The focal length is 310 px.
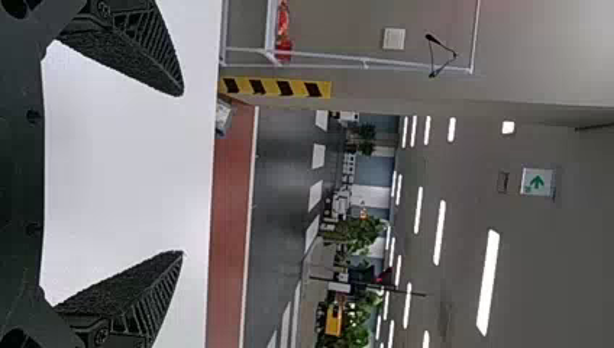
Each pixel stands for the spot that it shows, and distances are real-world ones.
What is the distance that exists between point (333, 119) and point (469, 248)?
5.997 metres

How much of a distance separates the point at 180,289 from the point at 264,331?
415.4 centimetres

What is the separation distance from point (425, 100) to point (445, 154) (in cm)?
491.3

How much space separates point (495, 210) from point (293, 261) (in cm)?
332.8

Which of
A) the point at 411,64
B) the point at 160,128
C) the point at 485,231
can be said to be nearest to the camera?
the point at 160,128

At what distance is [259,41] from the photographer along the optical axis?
2.044 meters

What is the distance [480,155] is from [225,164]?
144.63 inches

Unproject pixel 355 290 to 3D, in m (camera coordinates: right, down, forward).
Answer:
(1.809, 4.414, 11.716)

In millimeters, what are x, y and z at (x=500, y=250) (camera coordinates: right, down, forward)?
(2210, 885, 3560)

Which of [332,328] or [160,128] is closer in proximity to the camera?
[160,128]

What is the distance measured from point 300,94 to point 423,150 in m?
7.351

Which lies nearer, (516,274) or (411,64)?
(411,64)

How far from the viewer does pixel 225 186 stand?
107.11 inches

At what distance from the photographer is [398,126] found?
11.668 meters

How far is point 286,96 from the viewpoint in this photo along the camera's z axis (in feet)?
6.863

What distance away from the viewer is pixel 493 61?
5.942 feet

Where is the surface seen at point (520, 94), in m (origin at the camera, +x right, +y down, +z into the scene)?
(1.230, -0.448, 1.791)

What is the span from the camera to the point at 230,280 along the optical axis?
119.94 inches

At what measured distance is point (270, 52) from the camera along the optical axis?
1698 millimetres

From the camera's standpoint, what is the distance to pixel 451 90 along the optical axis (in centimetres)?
186.5

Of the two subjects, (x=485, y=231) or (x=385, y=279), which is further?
(x=385, y=279)

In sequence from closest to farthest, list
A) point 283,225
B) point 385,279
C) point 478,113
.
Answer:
point 478,113, point 283,225, point 385,279

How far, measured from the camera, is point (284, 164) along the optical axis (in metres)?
4.433
